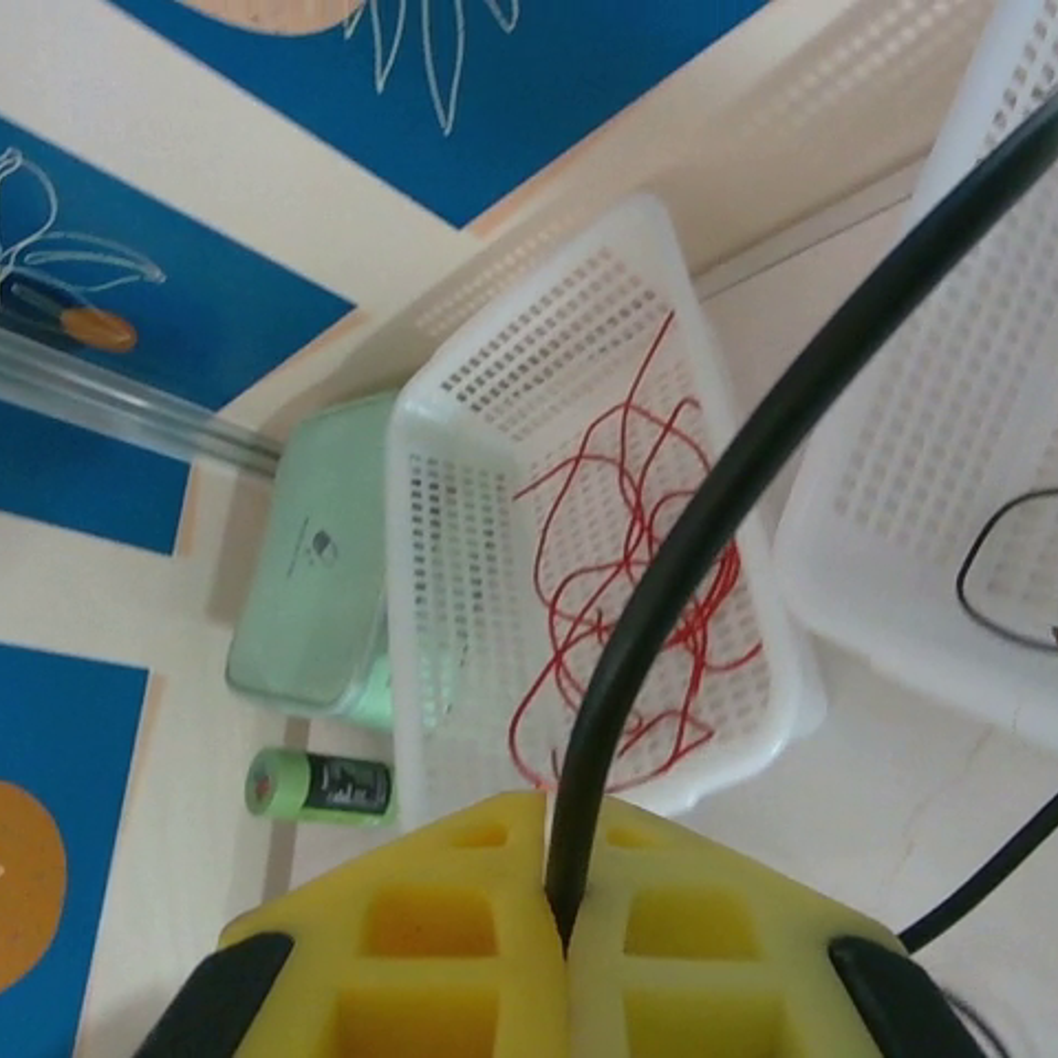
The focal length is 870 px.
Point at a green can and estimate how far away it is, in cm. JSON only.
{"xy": [292, 783], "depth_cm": 60.9}
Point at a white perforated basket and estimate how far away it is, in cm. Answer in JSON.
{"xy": [973, 413], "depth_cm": 39.7}
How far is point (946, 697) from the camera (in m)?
0.301
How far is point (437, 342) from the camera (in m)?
0.728
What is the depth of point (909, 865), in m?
0.390
